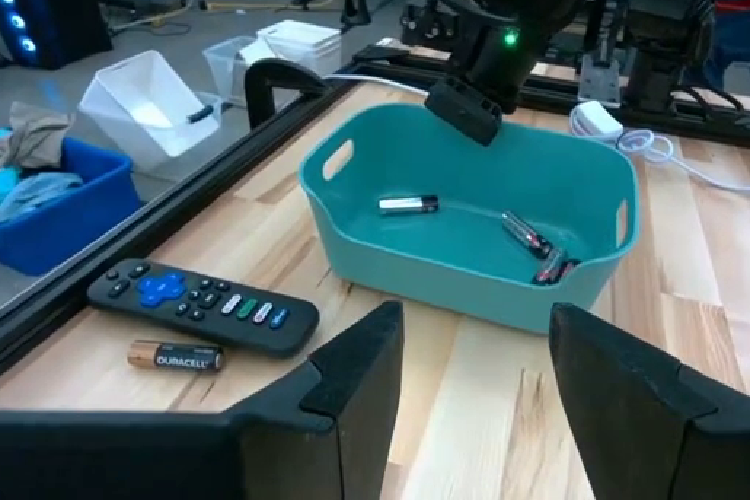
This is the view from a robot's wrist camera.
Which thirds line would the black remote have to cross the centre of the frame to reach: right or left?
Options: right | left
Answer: right
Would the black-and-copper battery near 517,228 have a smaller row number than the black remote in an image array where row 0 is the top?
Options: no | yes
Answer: yes
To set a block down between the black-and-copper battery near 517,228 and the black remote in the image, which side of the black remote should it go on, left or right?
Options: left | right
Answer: right
